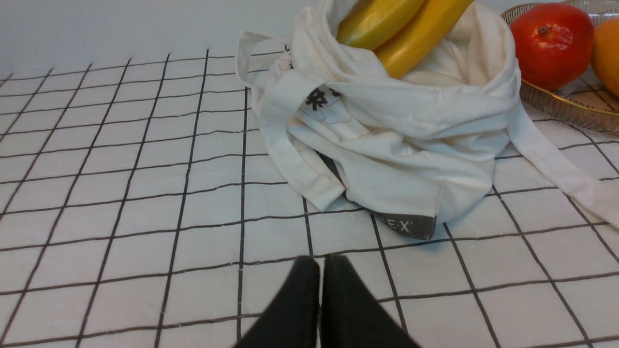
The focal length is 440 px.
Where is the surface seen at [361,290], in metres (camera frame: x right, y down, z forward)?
(0.011, 0.024, 0.094)

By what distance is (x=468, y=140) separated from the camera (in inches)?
12.09

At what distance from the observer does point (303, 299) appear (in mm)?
90

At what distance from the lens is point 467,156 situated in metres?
0.318

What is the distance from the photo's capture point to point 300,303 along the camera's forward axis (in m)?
0.088

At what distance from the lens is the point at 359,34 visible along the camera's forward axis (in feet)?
1.127

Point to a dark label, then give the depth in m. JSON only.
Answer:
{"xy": [404, 223], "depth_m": 0.280}

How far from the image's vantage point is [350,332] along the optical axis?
3.09 inches

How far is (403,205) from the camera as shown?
0.292 metres

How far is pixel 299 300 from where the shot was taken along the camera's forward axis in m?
0.090

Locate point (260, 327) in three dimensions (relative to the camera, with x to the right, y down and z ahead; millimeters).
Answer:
(-9, 27, 80)

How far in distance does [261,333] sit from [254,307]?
0.192m

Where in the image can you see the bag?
(396, 130)
